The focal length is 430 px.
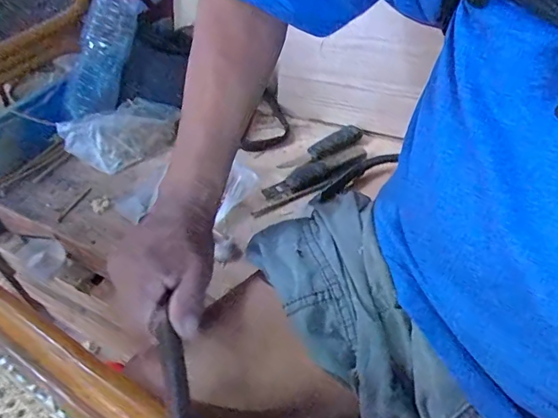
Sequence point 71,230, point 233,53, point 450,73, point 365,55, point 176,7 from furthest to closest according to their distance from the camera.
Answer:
point 176,7 > point 365,55 > point 71,230 > point 233,53 > point 450,73

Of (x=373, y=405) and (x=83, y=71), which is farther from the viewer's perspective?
(x=83, y=71)

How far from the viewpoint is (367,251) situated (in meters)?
0.335

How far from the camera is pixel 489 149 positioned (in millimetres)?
219

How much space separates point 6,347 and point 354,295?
0.907 feet

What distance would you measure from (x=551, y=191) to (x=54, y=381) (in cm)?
34.5

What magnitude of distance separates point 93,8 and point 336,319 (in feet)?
2.256

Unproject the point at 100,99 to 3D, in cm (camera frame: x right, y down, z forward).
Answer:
(-29.5, -18.2, 72.2)

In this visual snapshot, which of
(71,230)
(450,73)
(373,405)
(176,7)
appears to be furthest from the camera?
(176,7)

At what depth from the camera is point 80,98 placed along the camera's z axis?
0.709 meters

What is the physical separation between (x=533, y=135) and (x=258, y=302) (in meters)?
0.229

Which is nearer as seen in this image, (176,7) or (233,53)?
(233,53)

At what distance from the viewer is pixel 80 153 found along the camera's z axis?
0.659 metres

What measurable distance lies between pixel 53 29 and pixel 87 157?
37.8 centimetres

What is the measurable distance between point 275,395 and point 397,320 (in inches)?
4.09

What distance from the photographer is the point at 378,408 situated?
297 millimetres

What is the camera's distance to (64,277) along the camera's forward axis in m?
0.606

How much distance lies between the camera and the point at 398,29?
2.069 ft

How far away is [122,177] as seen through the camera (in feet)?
2.154

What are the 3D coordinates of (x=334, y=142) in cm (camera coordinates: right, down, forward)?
(8.4, -10.0, 64.7)

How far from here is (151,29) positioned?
2.615 ft

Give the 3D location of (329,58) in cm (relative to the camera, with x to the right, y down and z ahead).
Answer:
(7.8, -23.0, 65.4)

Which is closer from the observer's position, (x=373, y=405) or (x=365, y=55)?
(x=373, y=405)
